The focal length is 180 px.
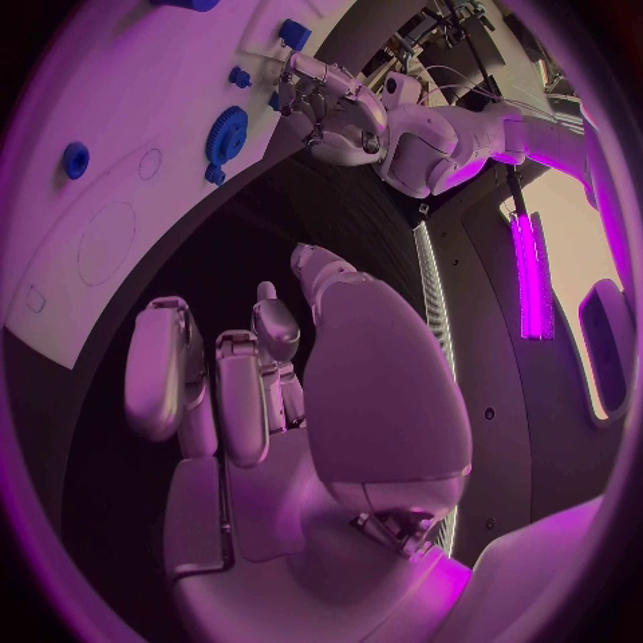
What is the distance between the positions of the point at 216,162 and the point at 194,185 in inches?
1.43

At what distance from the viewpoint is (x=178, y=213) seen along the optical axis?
171mm

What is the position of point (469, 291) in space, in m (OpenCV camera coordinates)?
(1.467, -0.230, 1.364)

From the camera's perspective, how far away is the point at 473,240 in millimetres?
1468

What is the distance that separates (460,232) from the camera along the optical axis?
5.467 feet

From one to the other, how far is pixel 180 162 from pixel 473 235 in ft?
7.933

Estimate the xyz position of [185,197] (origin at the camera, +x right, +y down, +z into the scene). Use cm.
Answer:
(-16.0, -12.0, 16.5)

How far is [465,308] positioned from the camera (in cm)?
134.9

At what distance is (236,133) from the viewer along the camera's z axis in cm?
14.7

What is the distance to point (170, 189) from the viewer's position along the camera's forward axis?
132 mm

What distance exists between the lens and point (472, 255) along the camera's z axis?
144.5 cm

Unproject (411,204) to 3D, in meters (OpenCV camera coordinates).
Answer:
(1.361, -1.344, 2.178)

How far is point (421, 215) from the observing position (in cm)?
221.6

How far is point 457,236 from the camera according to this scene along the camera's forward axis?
168.8 cm
